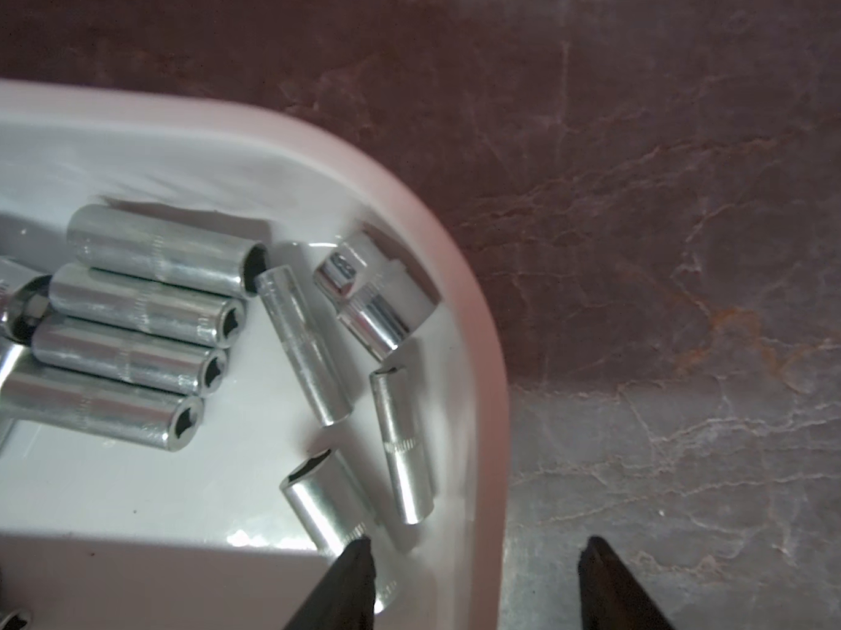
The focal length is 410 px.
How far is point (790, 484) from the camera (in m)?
0.144
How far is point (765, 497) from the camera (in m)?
0.145
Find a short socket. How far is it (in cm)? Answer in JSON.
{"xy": [129, 356], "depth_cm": 12.3}
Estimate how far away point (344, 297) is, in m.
0.119
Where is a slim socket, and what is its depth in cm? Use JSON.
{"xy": [141, 246], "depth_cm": 11.9}
